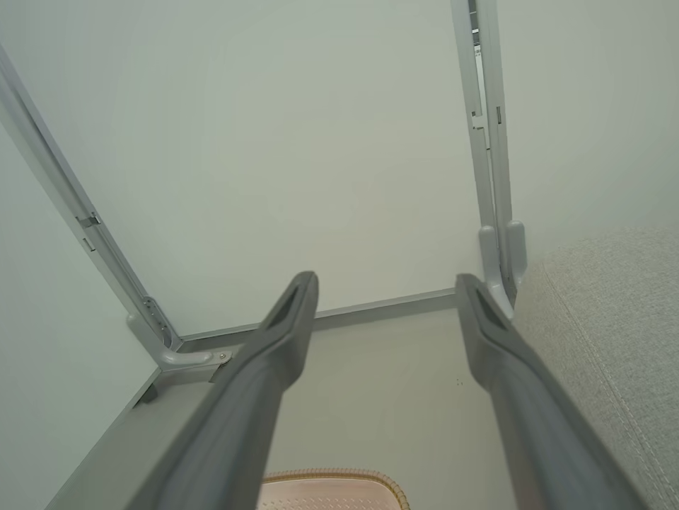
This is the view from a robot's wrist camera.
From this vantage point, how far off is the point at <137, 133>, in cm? Approximately 83.8 cm.
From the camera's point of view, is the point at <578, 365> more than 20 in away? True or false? False.
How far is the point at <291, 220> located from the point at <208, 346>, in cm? Approximately 52.6 cm.
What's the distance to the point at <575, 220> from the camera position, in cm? Approximately 75.7 cm.
